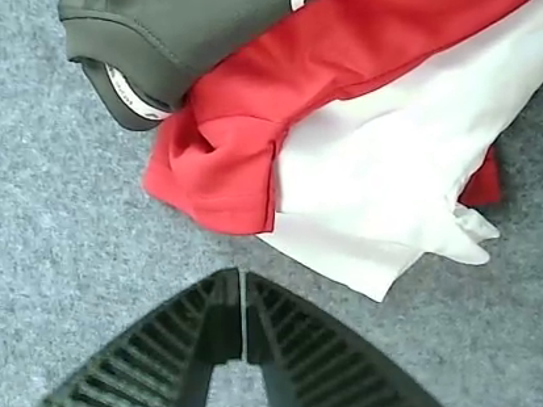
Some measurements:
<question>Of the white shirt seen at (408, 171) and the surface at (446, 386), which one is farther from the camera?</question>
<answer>surface at (446, 386)</answer>
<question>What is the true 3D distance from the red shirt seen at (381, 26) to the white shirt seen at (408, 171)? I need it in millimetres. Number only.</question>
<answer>54</answer>
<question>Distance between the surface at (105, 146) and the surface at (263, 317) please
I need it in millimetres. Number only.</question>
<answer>230</answer>
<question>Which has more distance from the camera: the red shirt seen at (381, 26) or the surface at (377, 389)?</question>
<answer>red shirt seen at (381, 26)</answer>
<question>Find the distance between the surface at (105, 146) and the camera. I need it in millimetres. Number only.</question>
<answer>323</answer>
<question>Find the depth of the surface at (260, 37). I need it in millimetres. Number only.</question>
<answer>222</answer>
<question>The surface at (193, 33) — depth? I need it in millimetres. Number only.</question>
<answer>217</answer>
